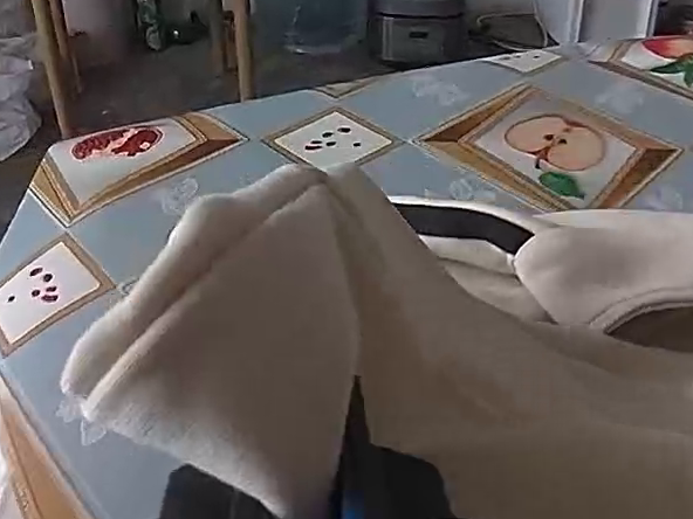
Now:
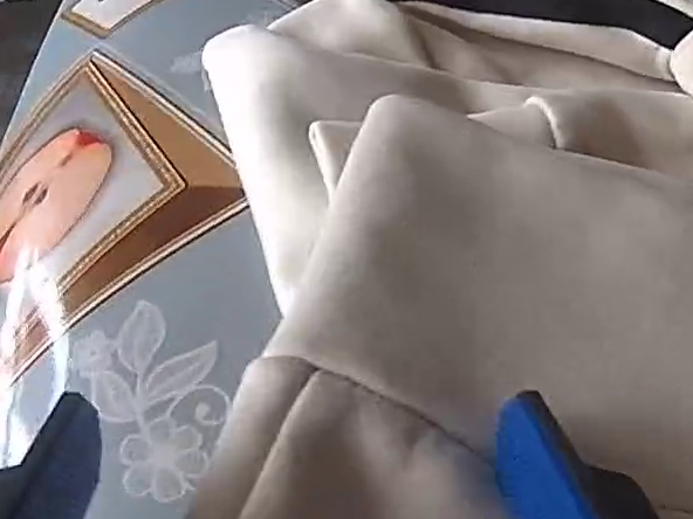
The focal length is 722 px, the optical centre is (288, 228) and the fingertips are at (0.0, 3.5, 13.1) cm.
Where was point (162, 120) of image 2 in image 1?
[41, 476]
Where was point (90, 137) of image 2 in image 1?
out of view
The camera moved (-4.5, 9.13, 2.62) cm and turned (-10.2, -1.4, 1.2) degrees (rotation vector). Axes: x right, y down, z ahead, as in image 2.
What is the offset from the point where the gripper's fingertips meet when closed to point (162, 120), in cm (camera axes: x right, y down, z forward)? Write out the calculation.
Match in image 1: (41, 476)
Lens distortion: too large to triangulate
Estimated depth ≈ 25.6 cm
Right of the camera = (x − centre x) × depth ÷ focal length = (162 − 288) × 25.6 ÷ 722 = -4.5 cm
Down from the camera = (y − centre y) × depth ÷ focal length = (120 − 228) × 25.6 ÷ 722 = -3.8 cm
Offset = (right, down, depth) − fingertips = (-4.5, -3.8, 25.6) − (0.0, 3.5, 13.1) = (-4.5, -7.3, 12.5) cm
Would the fingertips close on that exact spot? no
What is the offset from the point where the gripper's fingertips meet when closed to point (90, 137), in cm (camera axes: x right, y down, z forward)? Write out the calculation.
Match in image 1: out of view, so can't triangulate
Estimated depth ≈ 26.1 cm
Right of the camera ≈ -7.4 cm
Down from the camera ≈ -3.4 cm
Offset = (right, down, depth) − fingertips = (-7.4, -3.4, 26.1) − (0.0, 3.5, 13.1) = (-7.4, -6.9, 13.0) cm
Would the fingertips close on that exact spot? no
